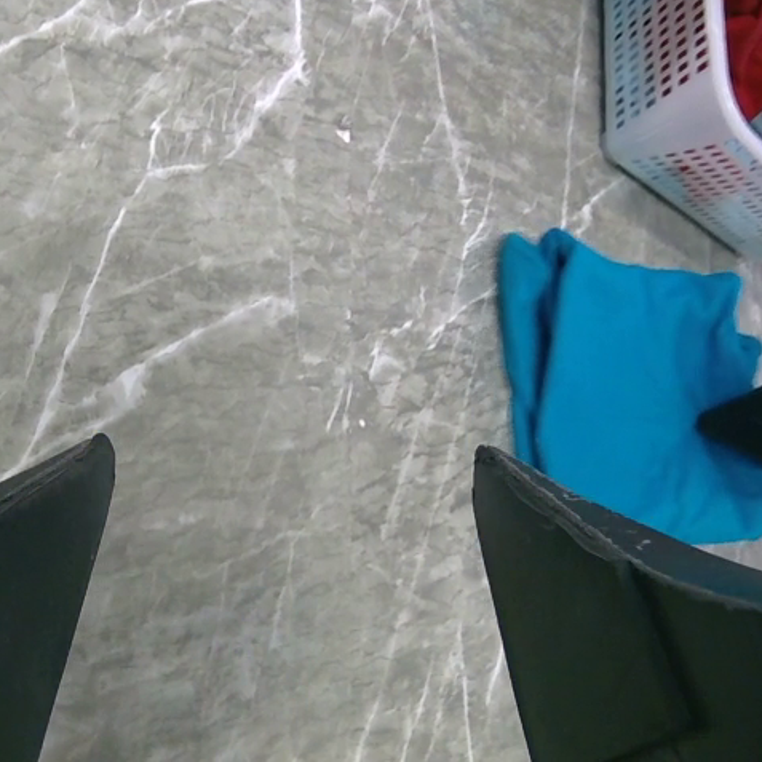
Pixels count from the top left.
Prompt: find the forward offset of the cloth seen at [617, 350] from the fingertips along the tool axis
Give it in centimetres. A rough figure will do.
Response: 20 centimetres ahead.

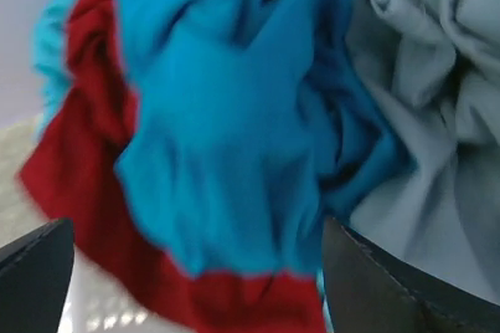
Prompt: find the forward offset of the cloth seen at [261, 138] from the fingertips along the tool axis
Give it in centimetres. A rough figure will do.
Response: 4 centimetres ahead.

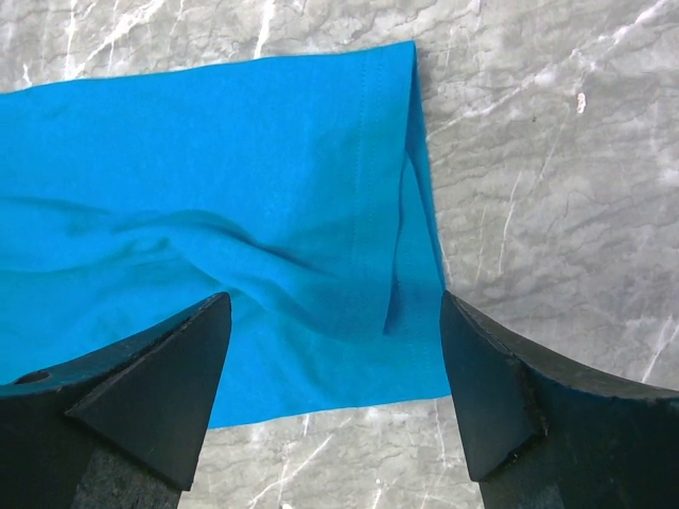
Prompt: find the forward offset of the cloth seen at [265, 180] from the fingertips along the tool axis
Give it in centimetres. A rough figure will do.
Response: 8 centimetres ahead.

